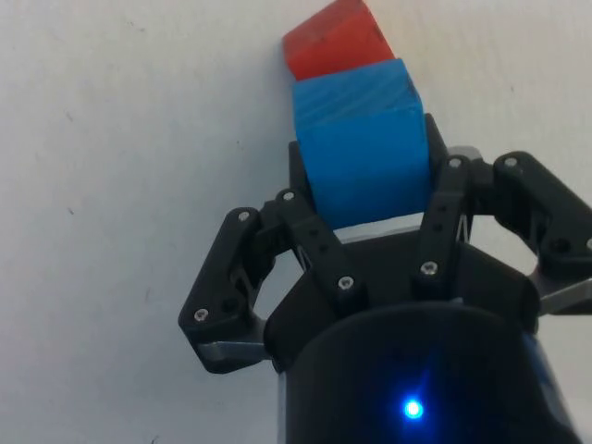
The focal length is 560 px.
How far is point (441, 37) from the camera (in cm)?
33.6
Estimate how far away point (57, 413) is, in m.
0.49
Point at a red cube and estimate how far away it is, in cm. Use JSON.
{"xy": [335, 40], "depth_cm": 28.3}
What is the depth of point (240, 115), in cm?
35.5
